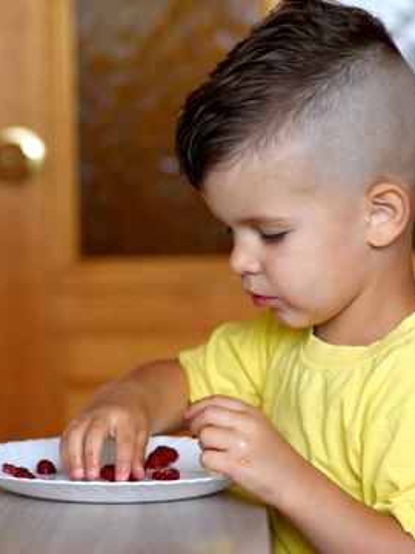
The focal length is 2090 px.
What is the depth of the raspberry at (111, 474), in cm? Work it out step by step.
Edge pixels: (101, 479), (139, 478)
Real size ≈ 2.4 cm
Size in pixels = √((139 − 101)² + (479 − 478)²) = 38 px
Depth = focal length × real size ÷ size in pixels = 2090 × 2.4 ÷ 38 = 132.0 cm
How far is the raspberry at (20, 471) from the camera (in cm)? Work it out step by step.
Edge pixels: (2, 467), (35, 475)
Real size ≈ 2.2 cm
Size in pixels = √((35 − 2)² + (475 − 467)²) = 34 px
Depth = focal length × real size ÷ size in pixels = 2090 × 2.2 ÷ 34 = 135.2 cm
